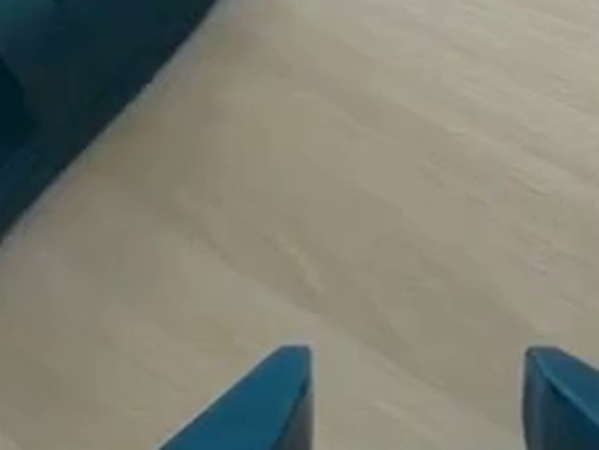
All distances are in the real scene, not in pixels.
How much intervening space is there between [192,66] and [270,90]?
0.106ft

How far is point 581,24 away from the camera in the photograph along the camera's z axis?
224 millimetres

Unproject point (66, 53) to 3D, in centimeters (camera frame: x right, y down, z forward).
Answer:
(-6.6, -4.9, 25.0)

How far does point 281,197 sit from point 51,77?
7.4 centimetres

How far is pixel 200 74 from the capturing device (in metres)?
0.275

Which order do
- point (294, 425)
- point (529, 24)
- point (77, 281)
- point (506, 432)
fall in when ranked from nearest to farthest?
point (294, 425) → point (506, 432) → point (529, 24) → point (77, 281)

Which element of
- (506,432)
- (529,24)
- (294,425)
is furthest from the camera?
(529,24)

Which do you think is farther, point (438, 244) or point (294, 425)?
point (438, 244)

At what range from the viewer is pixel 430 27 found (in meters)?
0.244

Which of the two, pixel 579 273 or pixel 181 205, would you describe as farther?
pixel 181 205

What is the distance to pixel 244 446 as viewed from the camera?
0.075 m

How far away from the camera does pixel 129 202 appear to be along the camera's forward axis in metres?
0.268

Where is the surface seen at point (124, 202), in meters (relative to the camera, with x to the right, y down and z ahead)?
(-0.054, -0.007, 0.268)

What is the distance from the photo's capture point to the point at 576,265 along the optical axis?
201 millimetres

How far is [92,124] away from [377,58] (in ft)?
0.294

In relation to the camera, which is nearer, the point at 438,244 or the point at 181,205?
the point at 438,244

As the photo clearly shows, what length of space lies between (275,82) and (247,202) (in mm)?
39

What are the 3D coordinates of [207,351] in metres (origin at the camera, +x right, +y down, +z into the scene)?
(-0.025, 0.035, 0.237)

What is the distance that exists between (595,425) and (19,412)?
209 mm

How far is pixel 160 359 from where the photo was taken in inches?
9.52

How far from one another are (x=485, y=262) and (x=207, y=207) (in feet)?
0.284

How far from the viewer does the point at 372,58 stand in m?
0.249

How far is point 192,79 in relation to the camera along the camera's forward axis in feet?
0.904
